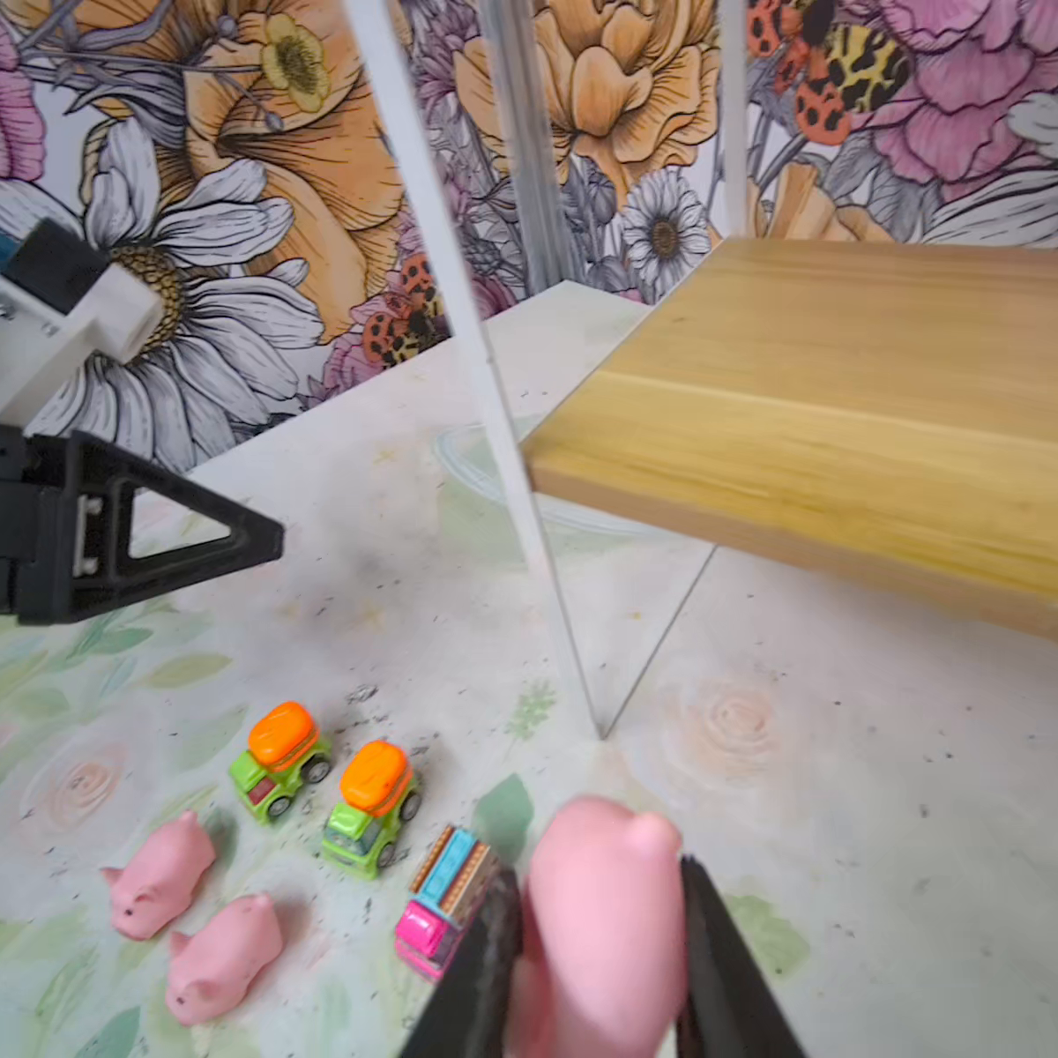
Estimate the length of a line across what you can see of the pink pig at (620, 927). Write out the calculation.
Actual span ≈ 2.1 cm
Endpoints: (527, 927), (683, 927)
Apparent span = 683 - 527 = 156 px
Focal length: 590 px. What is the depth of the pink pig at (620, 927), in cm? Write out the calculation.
Distance = focal length * actual span / apparent span = 590 * 2.1 / 156 = 7.9 cm
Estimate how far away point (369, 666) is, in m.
0.366
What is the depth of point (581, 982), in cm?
7.5
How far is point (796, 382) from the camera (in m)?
0.207
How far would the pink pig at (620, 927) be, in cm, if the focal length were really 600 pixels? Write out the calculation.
Distance = focal length * actual span / apparent span = 600 * 2.1 / 156 = 8.1 cm
